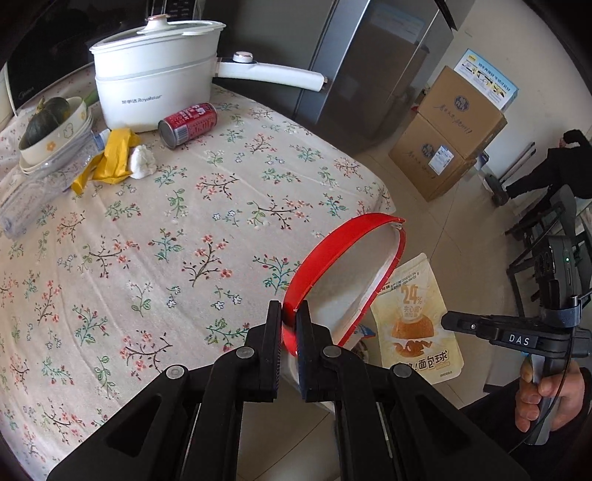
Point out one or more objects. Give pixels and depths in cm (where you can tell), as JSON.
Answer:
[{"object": "white wad", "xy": [143, 163], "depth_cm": 23.3}, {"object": "yellow wrapper", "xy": [111, 159], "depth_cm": 21.5}, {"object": "worktop", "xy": [185, 221], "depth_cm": 23.8}, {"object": "squash", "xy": [46, 118]}, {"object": "pouch", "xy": [418, 318]}, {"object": "white pot", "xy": [155, 85], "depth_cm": 21.5}]

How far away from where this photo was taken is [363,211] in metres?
0.316

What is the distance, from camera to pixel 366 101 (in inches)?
22.66

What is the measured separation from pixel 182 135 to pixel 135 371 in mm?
298

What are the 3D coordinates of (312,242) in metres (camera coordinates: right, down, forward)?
(0.026, -0.008, 0.266)

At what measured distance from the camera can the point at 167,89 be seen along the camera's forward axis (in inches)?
9.15

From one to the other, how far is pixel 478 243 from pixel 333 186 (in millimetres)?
1264

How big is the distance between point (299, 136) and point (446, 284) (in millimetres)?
825

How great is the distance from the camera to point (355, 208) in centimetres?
31.1

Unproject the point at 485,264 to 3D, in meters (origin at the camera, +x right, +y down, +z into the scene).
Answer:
(1.122, 0.084, 0.943)

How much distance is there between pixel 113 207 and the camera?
21.8 centimetres

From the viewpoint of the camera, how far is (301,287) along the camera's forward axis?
0.106 metres

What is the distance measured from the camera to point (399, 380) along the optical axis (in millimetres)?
60

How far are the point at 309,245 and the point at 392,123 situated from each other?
3.478 ft

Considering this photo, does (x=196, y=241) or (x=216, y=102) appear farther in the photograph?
(x=216, y=102)

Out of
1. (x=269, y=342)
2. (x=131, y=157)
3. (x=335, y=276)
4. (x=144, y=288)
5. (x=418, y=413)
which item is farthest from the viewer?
(x=131, y=157)

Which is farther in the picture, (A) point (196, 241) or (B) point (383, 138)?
(B) point (383, 138)

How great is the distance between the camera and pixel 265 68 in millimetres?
302
